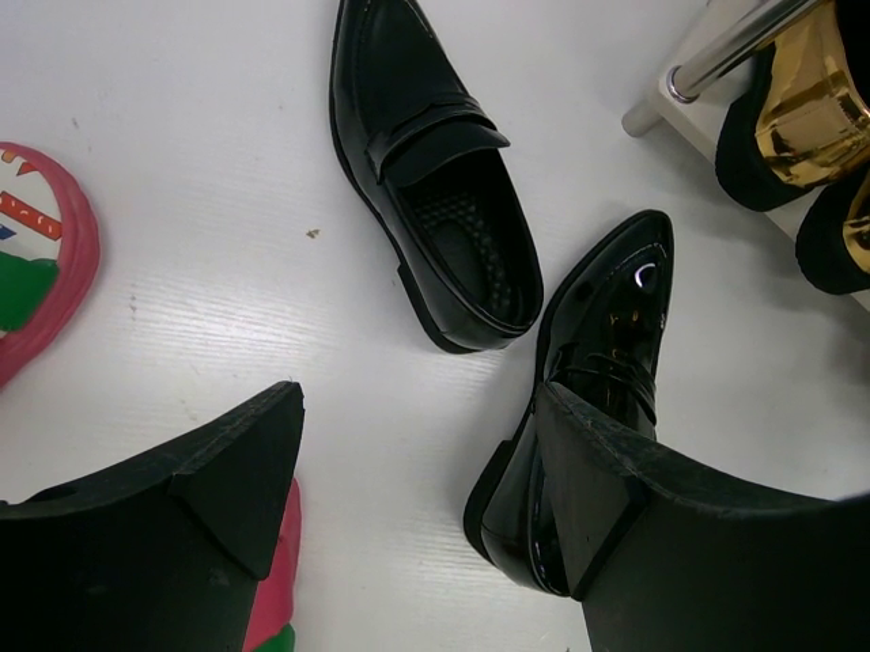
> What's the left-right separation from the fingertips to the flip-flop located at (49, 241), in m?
Left: 0.234 m
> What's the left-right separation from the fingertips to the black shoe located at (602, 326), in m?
Right: 0.125 m
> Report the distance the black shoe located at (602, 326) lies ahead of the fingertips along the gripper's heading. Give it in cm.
Approx. 16.5 cm
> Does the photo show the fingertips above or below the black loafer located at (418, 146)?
Below
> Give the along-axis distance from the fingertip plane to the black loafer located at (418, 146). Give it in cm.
Approx. 22.3 cm
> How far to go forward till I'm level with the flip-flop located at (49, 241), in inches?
Approx. 6.6 in
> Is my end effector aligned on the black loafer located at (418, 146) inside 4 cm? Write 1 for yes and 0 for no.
0
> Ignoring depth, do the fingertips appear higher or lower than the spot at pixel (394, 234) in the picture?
Lower
